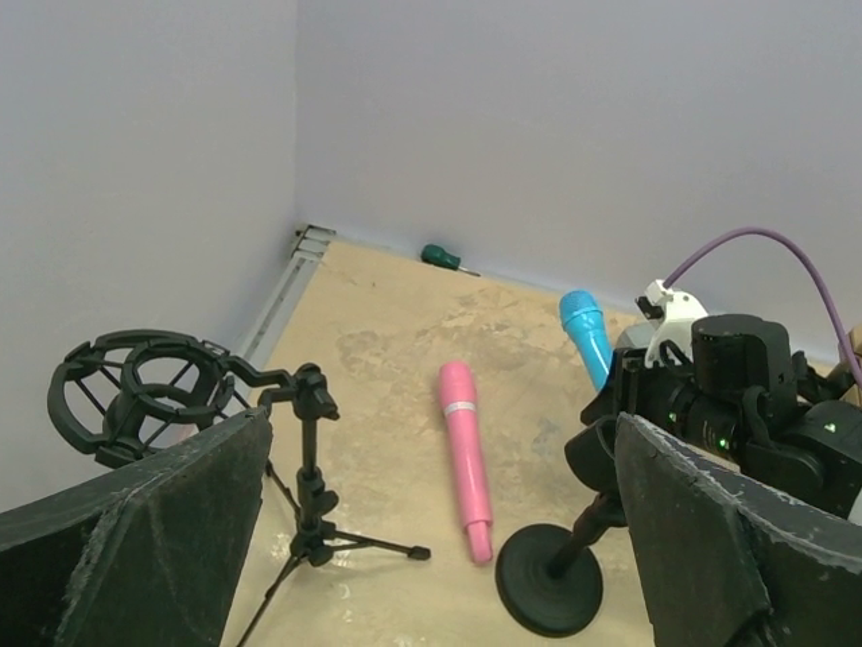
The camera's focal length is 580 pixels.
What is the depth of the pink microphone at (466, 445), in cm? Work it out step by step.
Physical size ≈ 23.0 cm
Opposite edges: (452, 361), (486, 562)
Apparent size = sqrt((486 - 452)^2 + (562 - 361)^2) = 204 px
Distance = focal length * physical size / apparent size = 580 * 23.0 / 204 = 65.4 cm
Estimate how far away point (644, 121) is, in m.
0.722
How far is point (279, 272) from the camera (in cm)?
83.3
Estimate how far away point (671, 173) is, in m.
0.764
